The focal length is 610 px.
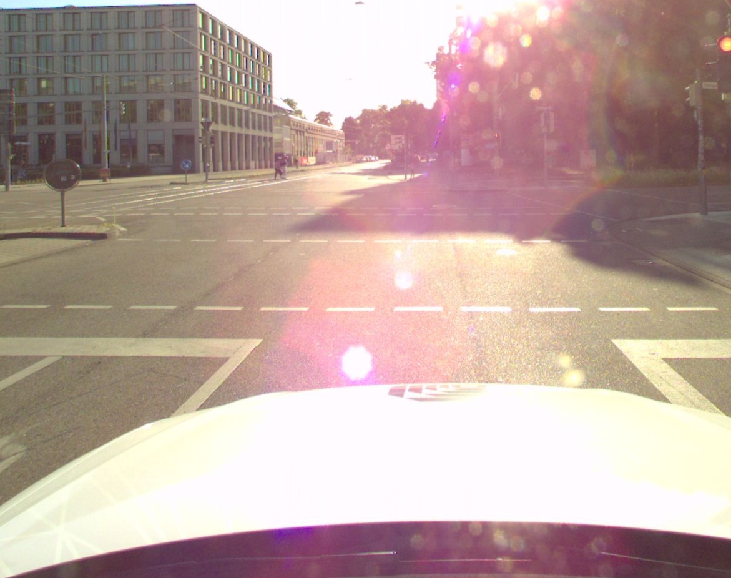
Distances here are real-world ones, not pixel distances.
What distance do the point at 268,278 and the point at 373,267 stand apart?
4.82ft

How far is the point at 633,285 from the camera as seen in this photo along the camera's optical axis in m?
7.24

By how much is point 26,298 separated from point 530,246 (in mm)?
7331

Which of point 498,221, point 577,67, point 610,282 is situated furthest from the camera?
point 577,67

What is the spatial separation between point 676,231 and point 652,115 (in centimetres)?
3991

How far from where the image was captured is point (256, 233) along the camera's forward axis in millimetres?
12848

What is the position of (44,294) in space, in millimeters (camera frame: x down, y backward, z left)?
(-3, -7644, 3681)

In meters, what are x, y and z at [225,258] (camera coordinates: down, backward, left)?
(-0.52, -9.86, 2.15)

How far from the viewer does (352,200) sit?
68.9ft

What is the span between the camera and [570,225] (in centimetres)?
1334

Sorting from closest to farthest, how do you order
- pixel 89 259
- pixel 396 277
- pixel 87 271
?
pixel 396 277 < pixel 87 271 < pixel 89 259

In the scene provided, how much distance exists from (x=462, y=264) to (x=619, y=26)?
37659 mm

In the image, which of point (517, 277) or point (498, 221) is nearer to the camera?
point (517, 277)

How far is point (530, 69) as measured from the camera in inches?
1706

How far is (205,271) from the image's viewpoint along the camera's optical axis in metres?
8.72

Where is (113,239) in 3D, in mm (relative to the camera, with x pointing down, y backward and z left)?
(-1001, -12185, 4733)

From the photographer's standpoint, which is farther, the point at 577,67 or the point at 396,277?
the point at 577,67

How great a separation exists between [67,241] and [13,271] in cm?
294

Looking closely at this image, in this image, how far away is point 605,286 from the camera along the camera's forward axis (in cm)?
712

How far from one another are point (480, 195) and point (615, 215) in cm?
764

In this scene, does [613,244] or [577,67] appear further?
[577,67]

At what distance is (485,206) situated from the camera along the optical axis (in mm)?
18046

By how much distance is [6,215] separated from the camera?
19.2 metres
